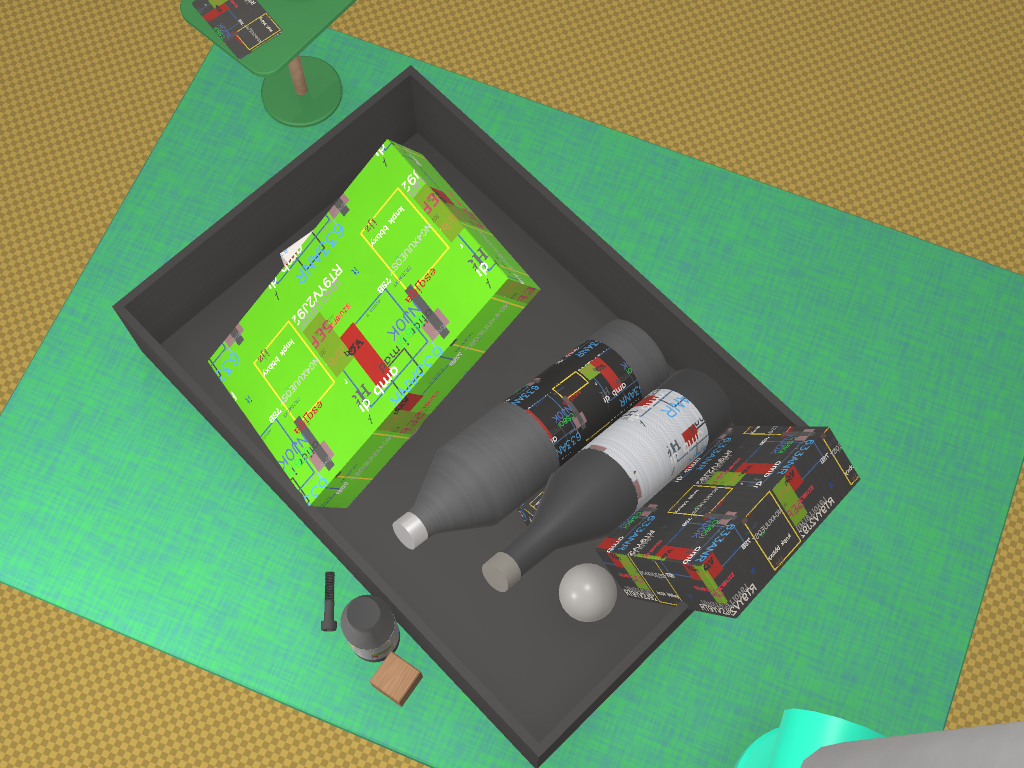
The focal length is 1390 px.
Give me the depth of the bottle at <618, 472>. Give it in m.
1.24 m
So which is further, pixel <293, 428> or pixel <524, 239>?
pixel <524, 239>
Could you estimate how far the block at <396, 678> is from the camera? Give it in m.
1.32 m
Let me know the depth of the bolt at <329, 604>. Give it in m.
1.37 m
Is pixel <212, 259> out past 1 m from the camera?
yes
Tell me which of pixel <84, 238> and pixel <286, 332> sits nearer to the lens.
pixel <286, 332>
